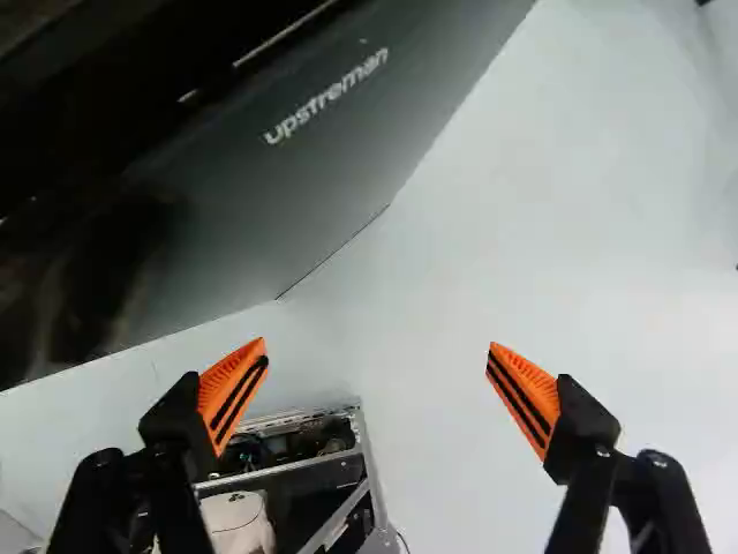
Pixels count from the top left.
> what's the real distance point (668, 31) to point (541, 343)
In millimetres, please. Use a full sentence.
The distance from point (668, 31) to point (541, 343) is 1360 millimetres.
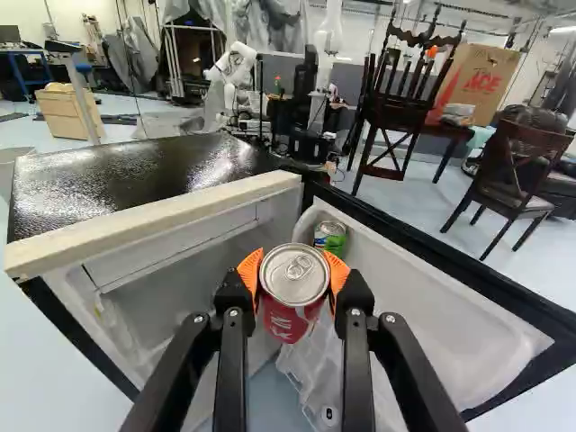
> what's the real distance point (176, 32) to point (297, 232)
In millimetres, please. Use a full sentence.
The distance from point (176, 32) to point (297, 232) is 5360 millimetres.
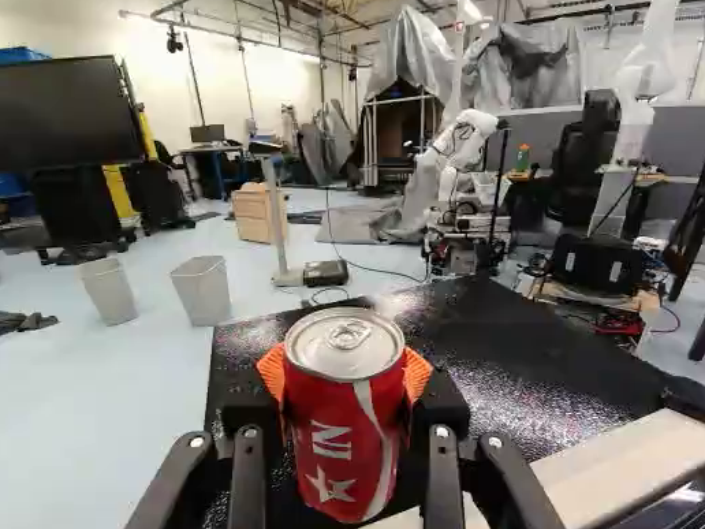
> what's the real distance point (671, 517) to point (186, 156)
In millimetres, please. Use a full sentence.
The distance from point (671, 517) to point (186, 156) is 7717 millimetres.
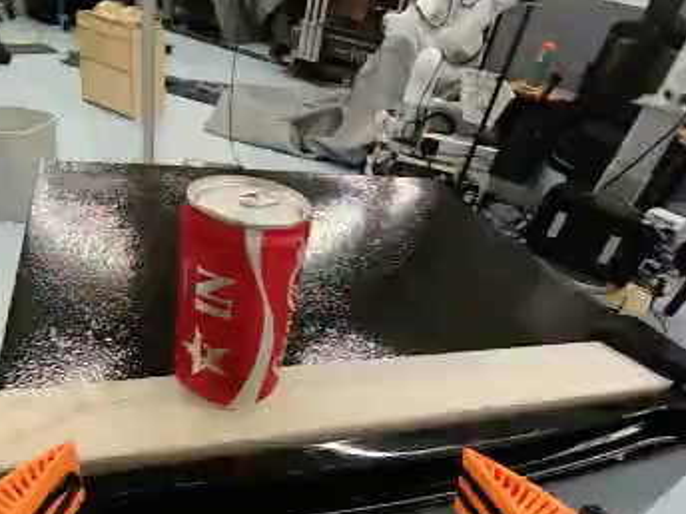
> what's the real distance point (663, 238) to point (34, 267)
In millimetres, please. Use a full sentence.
The distance from point (663, 238) to point (34, 267) is 1612 millimetres.
